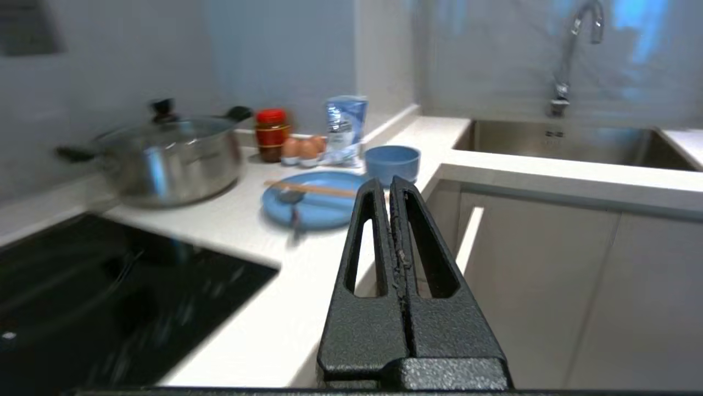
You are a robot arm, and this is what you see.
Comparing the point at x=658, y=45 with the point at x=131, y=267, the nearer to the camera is the point at x=131, y=267.
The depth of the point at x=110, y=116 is 73.0 cm.
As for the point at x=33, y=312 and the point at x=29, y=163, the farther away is the point at x=29, y=163.
